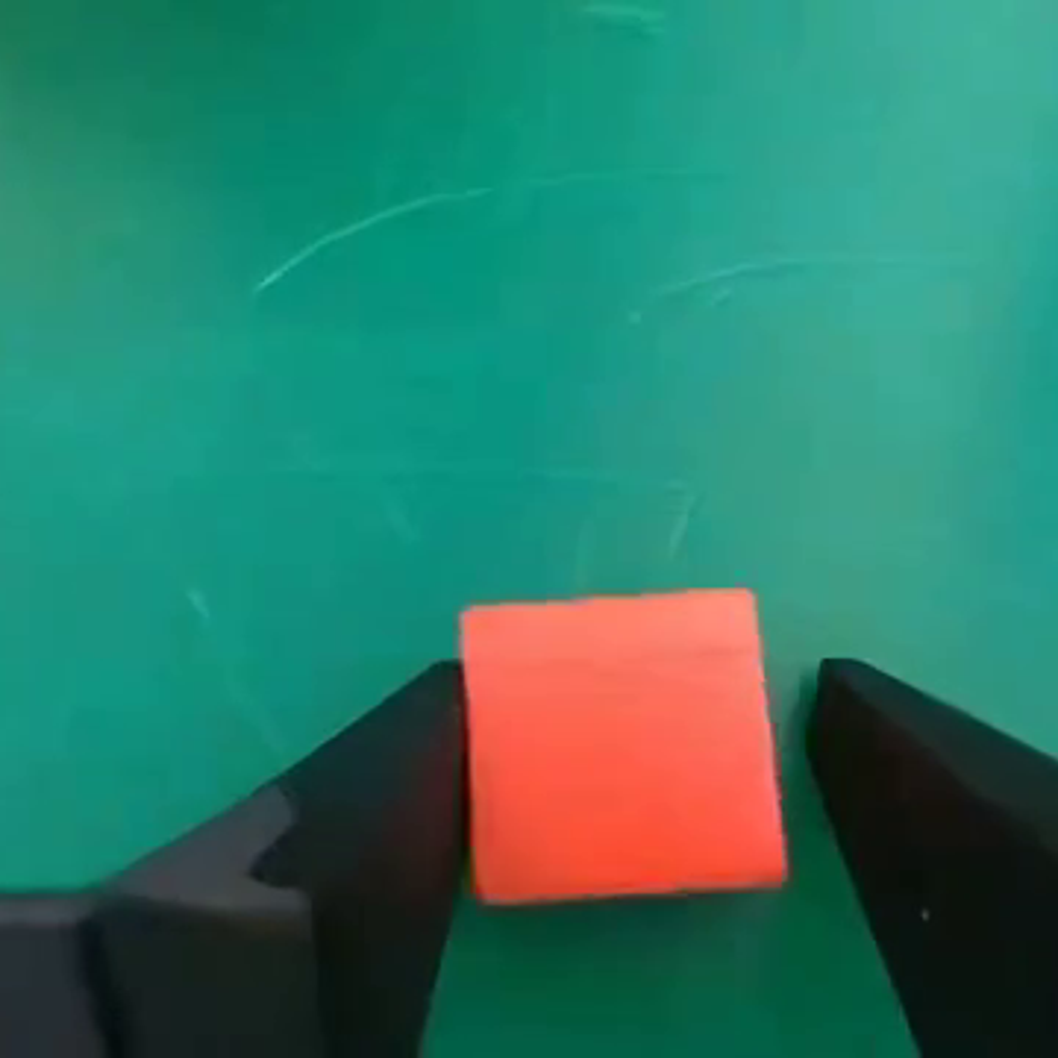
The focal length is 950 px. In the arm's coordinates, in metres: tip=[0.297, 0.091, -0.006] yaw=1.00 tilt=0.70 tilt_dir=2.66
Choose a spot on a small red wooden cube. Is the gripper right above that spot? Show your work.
Small red wooden cube: at (618, 745)
Spot straight below the gripper: (643, 697)
Gap right in the image ≈ -0.003 m
Gap up in the image ≈ -0.008 m
Image right, in the arm's axes = (cos(yaw), sin(yaw)) = (cos(1.00), sin(1.00)) = (0.540, 0.841)
Image up, in the arm's axes = (-sin(yaw), cos(yaw)) = (-0.841, 0.540)
Move = gap right × image right + gap up × image up = -0.003 × (0.540, 0.841) + (-0.008) × (-0.841, 0.540) = (0.005, -0.007) m
Goal = tip + move = (0.297, 0.091) + (0.005, -0.007) = (0.302, 0.084) m
Length of the move = √(0.005² + (-0.007)²) = 0.009 m
Lined up (within 0.02 m)? 0.009 < 0.02, so yes
